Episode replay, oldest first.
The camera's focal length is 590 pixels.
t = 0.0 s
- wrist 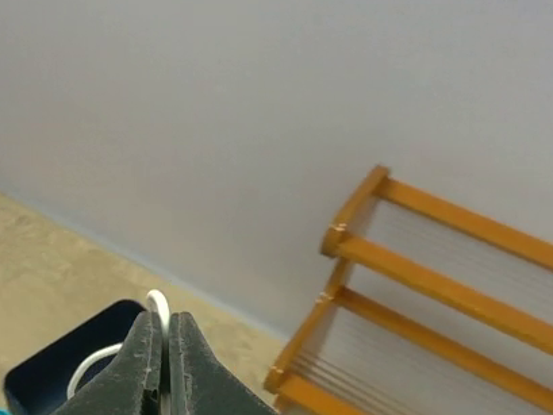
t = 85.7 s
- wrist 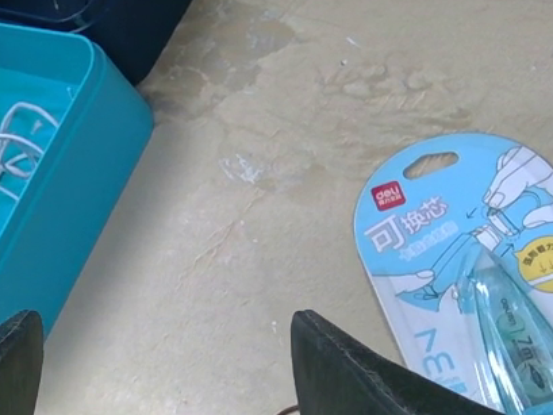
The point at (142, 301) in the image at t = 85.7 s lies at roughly twenty-eight centimetres from the camera.
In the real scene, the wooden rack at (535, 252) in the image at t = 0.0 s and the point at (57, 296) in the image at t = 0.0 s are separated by fifty-three centimetres, point to point.
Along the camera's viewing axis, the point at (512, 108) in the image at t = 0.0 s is forty-eight centimetres out.
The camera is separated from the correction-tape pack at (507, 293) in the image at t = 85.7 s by twenty-two centimetres.
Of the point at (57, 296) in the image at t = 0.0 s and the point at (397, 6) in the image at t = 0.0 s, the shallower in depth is the point at (397, 6) in the image at t = 0.0 s.
